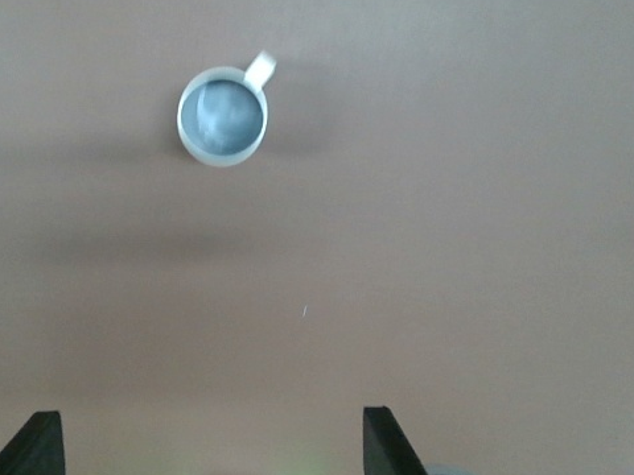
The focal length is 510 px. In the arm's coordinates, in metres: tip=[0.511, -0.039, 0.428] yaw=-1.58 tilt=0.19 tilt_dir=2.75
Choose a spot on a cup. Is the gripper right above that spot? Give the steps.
Cup: pixel (222, 115)
Going straight down, the gripper lands at: (262, 173)
Gap right in the picture ≈ -0.043 m
Gap up in the picture ≈ 0.066 m
Picture right, in the arm's axes = (cos(yaw), sin(yaw)) = (cos(-1.58), sin(-1.58)) = (-0.009, -1.000)
Picture up, in the arm's axes = (-sin(yaw), cos(yaw)) = (1.000, -0.009)
Move = gap right × picture right + gap up × picture up = -0.043 × (-0.009, -1.000) + 0.066 × (1.000, -0.009) = (0.066, 0.042) m
New position = tip + move = (0.511, -0.039) + (0.066, 0.042) = (0.577, 0.003) m
Length of the move = √(0.066² + 0.042²) = 0.078 m
Lined up (within 0.02 m)? 0.078 ≥ 0.02, so no
